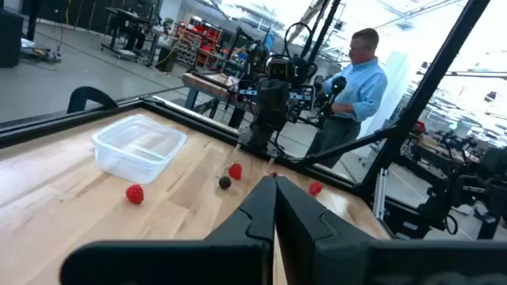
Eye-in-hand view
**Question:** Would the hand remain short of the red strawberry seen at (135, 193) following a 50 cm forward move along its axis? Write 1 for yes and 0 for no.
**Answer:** 0

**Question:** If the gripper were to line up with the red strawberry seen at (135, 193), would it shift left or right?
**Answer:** Left

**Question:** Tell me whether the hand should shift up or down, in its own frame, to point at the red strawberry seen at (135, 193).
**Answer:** Down

